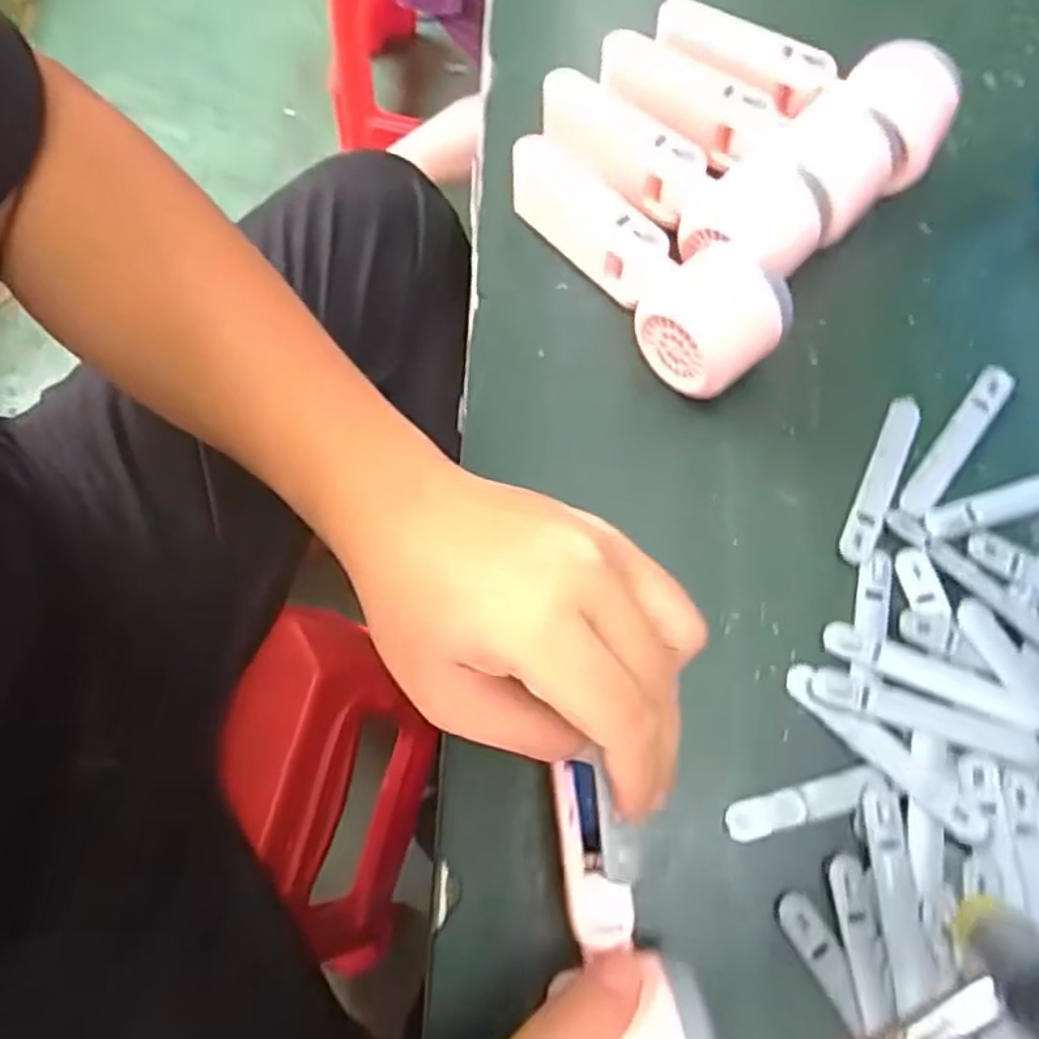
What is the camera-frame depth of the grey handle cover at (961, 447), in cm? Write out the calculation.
Edges: (1005, 369), (907, 513)
Real span across the view ≈ 8.7 cm
Span in the image = √((1005 − 907)² + (513 − 369)²) = 174 px
Focal length ≈ 780 px
Depth = focal length × real span / span in the image = 780 × 8.7 / 174 = 39.0 cm
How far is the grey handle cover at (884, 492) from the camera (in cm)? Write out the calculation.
Edges: (910, 397), (849, 564)
Real span across the view ≈ 8.7 cm
Span in the image = √((910 − 849)² + (564 − 397)²) = 178 px
Depth = focal length × real span / span in the image = 780 × 8.7 / 178 = 38.1 cm
